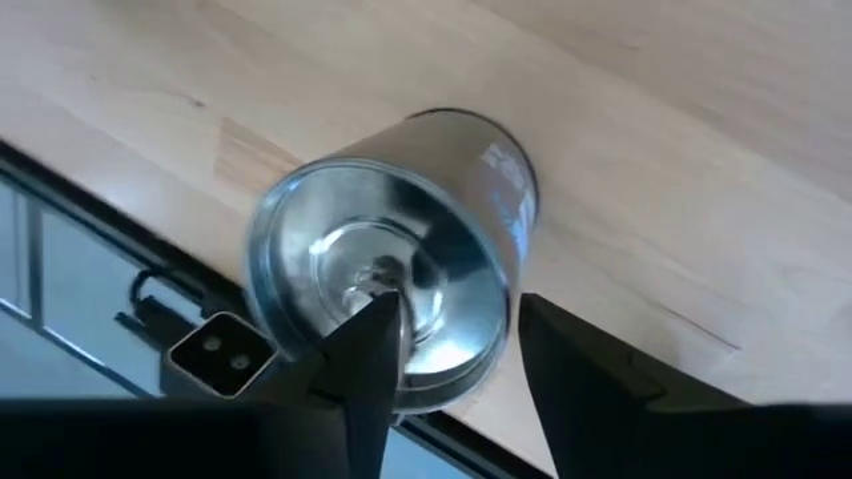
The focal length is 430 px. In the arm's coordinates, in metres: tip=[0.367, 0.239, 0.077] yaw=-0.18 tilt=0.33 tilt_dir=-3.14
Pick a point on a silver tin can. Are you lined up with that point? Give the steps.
Silver tin can: pixel (453, 296)
Spot straight below the gripper: (465, 309)
Gap right in the image ≈ -0.004 m
Gap up in the image ≈ 0.003 m
Image right, in the arm's axes = (cos(yaw), sin(yaw)) = (cos(-0.18), sin(-0.18)) = (0.984, -0.179)
Image up, in the arm's axes = (-sin(yaw), cos(yaw)) = (0.179, 0.984)
Move = gap right × image right + gap up × image up = -0.004 × (0.984, -0.179) + 0.003 × (0.179, 0.984) = (-0.003, 0.004) m
Target = tip + move = (0.367, 0.239) + (-0.003, 0.004) = (0.364, 0.243) m
Distance to move = √((-0.003)² + 0.004²) = 0.005 m
Lined up (within 0.02 m)? 0.005 < 0.02, so yes
